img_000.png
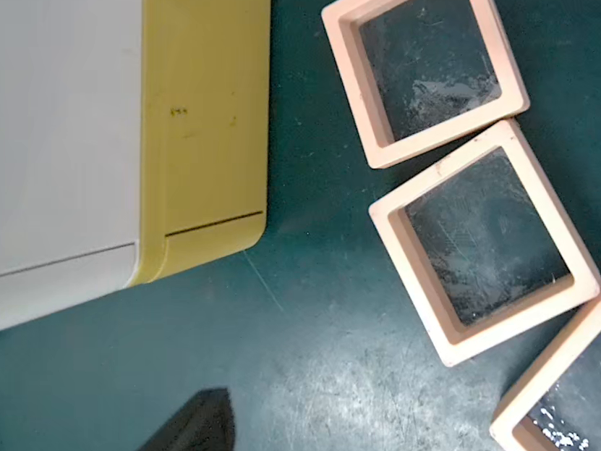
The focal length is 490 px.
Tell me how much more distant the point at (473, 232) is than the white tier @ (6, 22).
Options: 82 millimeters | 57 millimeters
57 millimeters
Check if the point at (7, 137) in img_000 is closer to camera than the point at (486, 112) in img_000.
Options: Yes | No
Yes
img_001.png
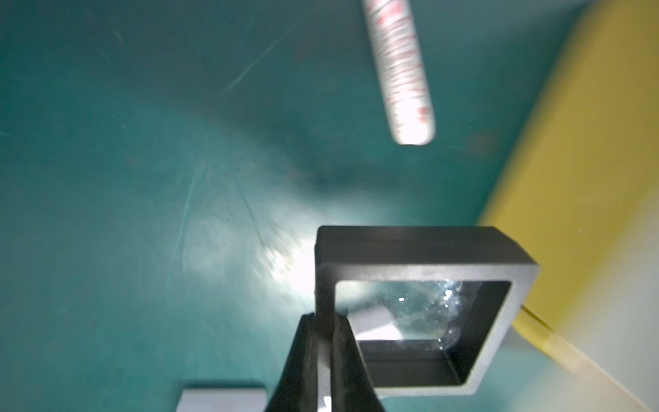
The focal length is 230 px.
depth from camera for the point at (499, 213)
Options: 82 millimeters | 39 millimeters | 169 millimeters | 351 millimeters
169 millimeters
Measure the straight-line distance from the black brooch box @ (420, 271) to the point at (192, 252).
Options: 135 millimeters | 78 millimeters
135 millimeters
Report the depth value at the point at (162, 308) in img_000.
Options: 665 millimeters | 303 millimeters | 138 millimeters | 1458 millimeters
303 millimeters
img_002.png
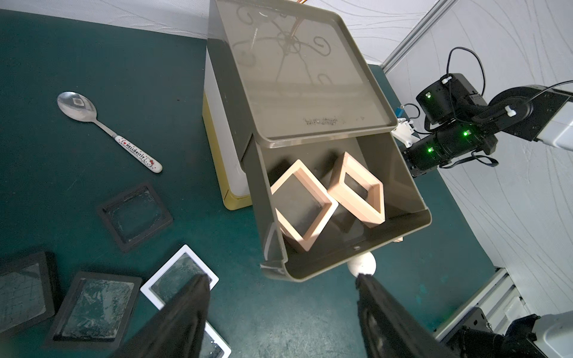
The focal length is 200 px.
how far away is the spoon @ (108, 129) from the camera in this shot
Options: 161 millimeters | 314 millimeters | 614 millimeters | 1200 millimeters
314 millimeters
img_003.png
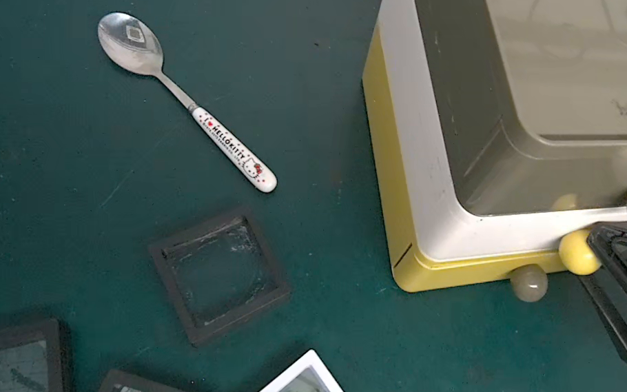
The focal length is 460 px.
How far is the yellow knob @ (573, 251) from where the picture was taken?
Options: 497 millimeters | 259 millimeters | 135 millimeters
259 millimeters
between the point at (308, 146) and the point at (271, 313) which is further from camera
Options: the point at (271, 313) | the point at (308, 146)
the point at (308, 146)
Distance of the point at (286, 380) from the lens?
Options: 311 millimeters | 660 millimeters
311 millimeters
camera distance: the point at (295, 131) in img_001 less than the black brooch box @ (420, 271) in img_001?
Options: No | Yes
No
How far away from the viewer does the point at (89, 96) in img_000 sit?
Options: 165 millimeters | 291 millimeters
165 millimeters
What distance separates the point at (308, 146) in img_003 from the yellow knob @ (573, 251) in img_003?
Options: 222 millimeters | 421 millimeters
222 millimeters
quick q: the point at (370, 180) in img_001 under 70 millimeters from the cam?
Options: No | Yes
No
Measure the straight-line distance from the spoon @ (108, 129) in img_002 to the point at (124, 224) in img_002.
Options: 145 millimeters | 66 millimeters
145 millimeters
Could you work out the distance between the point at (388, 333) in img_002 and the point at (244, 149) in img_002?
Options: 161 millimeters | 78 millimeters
161 millimeters
